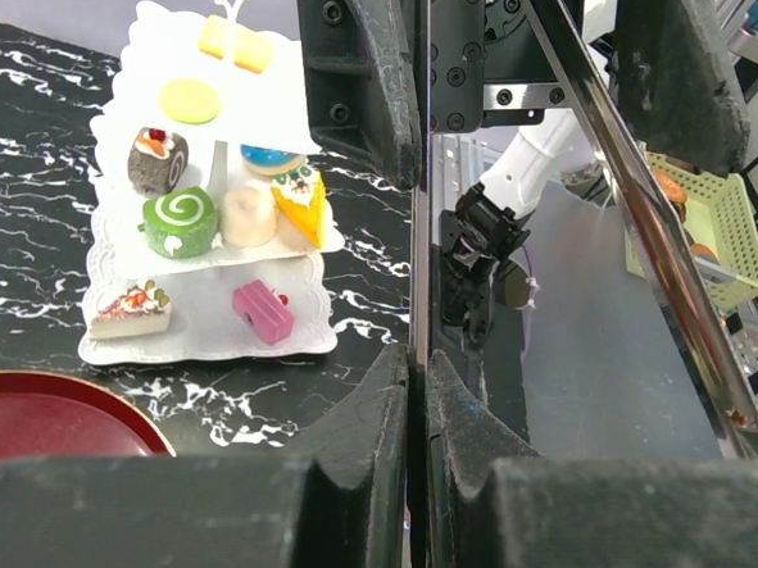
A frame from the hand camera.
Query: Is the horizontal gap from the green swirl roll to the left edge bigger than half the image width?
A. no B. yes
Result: A
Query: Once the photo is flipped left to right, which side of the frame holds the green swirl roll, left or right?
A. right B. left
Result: A
